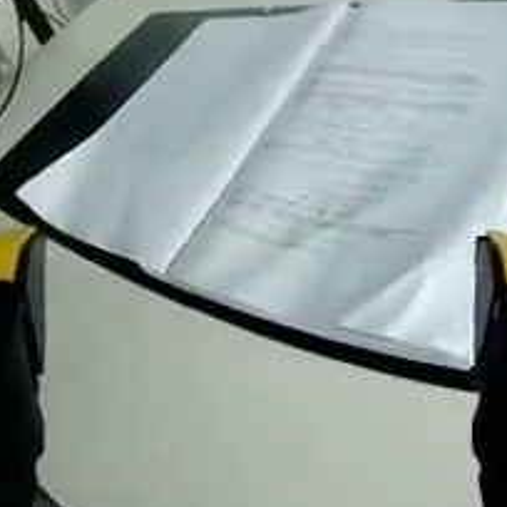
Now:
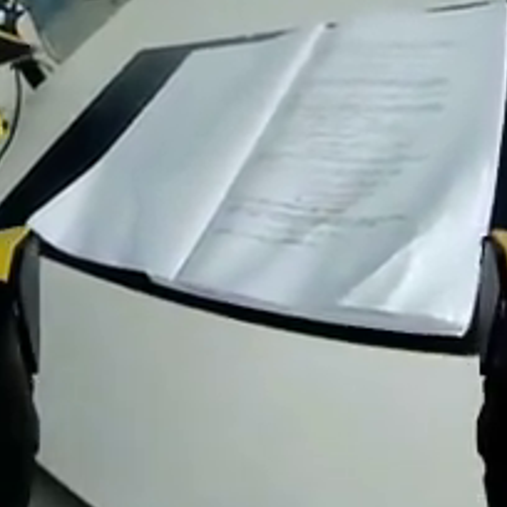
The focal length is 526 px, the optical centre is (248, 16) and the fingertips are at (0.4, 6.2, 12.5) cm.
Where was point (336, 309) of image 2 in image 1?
[339, 327]
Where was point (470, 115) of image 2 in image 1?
[498, 121]
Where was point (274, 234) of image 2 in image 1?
[276, 234]
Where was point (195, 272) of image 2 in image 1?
[188, 267]
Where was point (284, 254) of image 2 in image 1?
[285, 258]
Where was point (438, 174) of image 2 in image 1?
[459, 185]
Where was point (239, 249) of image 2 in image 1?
[238, 247]
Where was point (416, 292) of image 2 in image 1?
[425, 318]
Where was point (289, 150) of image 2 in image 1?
[298, 141]
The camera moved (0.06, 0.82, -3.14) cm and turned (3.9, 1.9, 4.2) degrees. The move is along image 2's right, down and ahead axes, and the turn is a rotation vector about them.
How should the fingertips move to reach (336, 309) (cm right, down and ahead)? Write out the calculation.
Match in image 1: (339, 327)
Lens distortion: too large to triangulate
Depth ≈ 24.1 cm
Right of the camera ≈ 4.6 cm
Down from the camera ≈ 15.2 cm
From the fingertips = (right, down, depth) − fingertips = (4.6, 15.2, 24.1) − (0.4, 6.2, 12.5) = (4.2, 9.0, 11.6) cm
Between the fingers? no
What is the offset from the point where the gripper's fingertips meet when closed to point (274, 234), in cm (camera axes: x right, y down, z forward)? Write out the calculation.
Match in image 1: (276, 234)
Lens distortion: large, but it has little effect on this depth
Corrected for the turn = (276, 234) rotated by (-3.9, -1.9, -4.2) degrees = (277, 275)
Shift in y = 275 − 234 = 41 px
Pixels from centre = 275 − 16 = 259 px
Depth = (focal length × move down − pixels from centre × move ahead) ÷ shift = (526 × 0.82 − 259 × (-3.14)) ÷ 41 = (431.32 − (-813.26)) ÷ 41 = 1244.58 ÷ 41 = 30.4 cm
Right of the camera ≈ 1.6 cm
Down from the camera ≈ 13.4 cm
From the fingertips = (right, down, depth) − fingertips = (1.6, 13.4, 30.4) − (0.4, 6.2, 12.5) = (1.2, 7.2, 17.9) cm
Between the fingers? no
